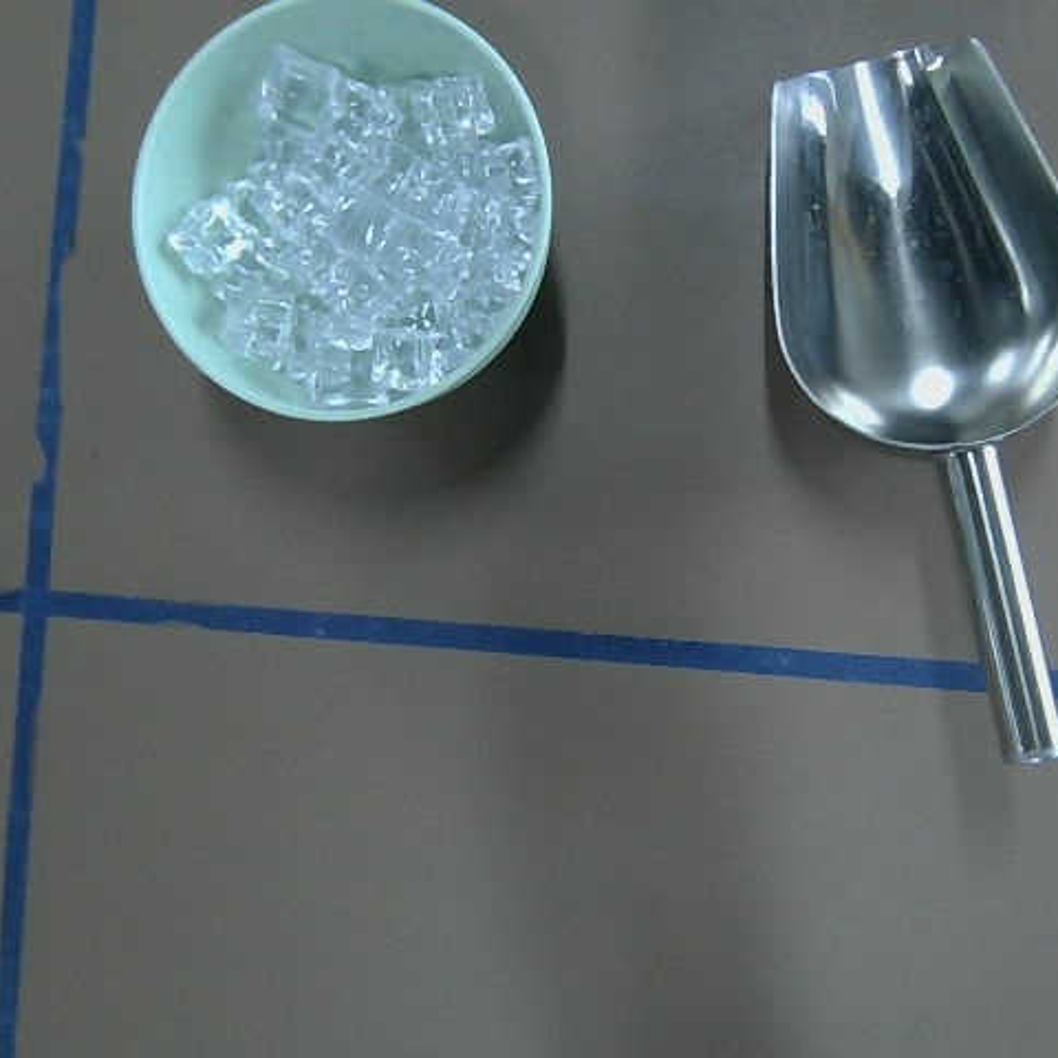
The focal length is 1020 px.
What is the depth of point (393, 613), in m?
0.371
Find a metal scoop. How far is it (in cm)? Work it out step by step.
Position in the image: (935, 281)
Endpoints: (879, 61), (1045, 760)
Span in the image = √((1045 - 879)² + (760 - 61)²) = 718 px
True span ≈ 23.2 cm
Depth = focal length × true span / span in the image = 1020 × 23.2 / 718 = 33.0 cm
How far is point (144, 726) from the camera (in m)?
0.380
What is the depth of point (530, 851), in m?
0.366
